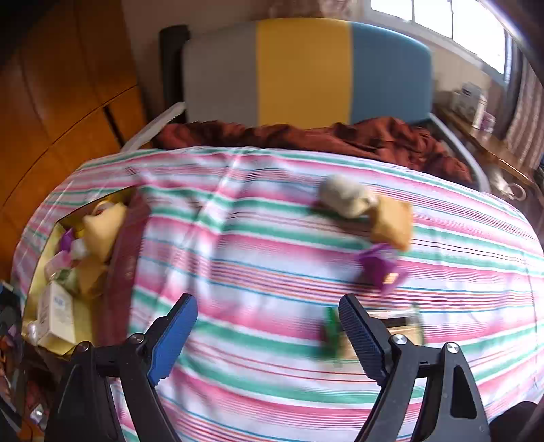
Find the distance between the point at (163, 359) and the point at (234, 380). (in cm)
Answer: Around 13.2 cm
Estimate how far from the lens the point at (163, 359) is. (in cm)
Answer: Around 6.8 cm
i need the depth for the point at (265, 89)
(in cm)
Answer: Around 75.3 cm
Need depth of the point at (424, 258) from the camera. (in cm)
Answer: Around 22.8 cm
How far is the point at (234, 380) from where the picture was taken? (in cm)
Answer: Around 16.7 cm
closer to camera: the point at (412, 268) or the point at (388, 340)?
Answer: The point at (388, 340)
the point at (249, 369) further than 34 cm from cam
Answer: No
